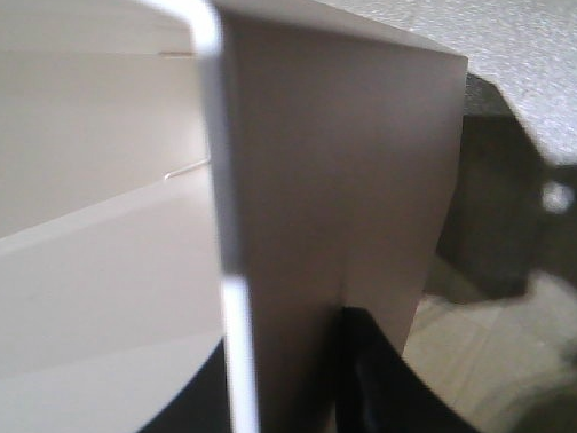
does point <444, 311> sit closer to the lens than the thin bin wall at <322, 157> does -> no
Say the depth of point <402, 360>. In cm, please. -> Roughly 9.4 cm.
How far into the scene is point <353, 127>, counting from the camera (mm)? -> Roughly 122 mm.
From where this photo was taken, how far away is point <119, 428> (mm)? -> Looks like 247 mm.
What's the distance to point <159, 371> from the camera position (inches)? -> I'd estimate 11.6 in.
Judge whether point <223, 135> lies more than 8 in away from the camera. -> no
